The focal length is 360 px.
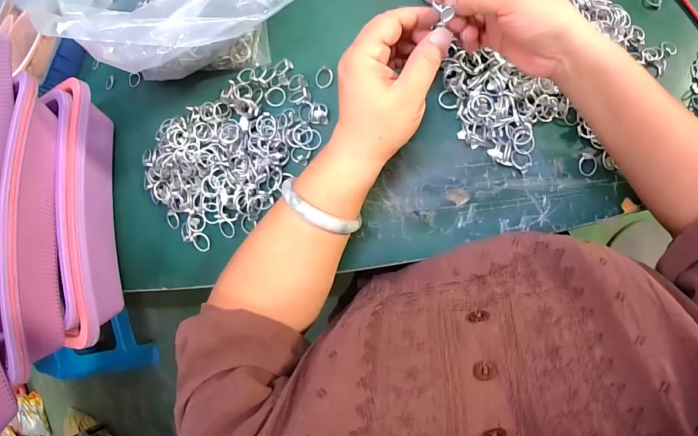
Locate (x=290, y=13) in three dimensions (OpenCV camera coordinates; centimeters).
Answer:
(-7.2, -22.0, 34.5)

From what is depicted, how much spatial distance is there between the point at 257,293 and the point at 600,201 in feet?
1.003

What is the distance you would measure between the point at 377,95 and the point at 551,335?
7.19 inches

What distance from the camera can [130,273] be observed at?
378mm

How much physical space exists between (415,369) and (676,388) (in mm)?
146

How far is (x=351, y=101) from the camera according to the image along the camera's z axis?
22.6 centimetres

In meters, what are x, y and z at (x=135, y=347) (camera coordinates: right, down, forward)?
(-0.798, 0.485, 1.088)

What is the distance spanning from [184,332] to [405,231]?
0.206 meters

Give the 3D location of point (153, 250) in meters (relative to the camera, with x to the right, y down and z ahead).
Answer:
(-0.226, 0.041, 0.368)

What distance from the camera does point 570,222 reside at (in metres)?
0.274

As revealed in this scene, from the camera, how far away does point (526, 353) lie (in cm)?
18.1

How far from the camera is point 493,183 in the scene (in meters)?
0.289

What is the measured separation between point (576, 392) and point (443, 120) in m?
0.241

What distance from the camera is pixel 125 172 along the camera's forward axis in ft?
1.257

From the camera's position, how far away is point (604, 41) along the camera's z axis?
0.166m

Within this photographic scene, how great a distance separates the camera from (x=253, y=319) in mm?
263

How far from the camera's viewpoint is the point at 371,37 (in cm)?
21.3

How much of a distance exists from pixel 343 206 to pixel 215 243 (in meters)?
0.162
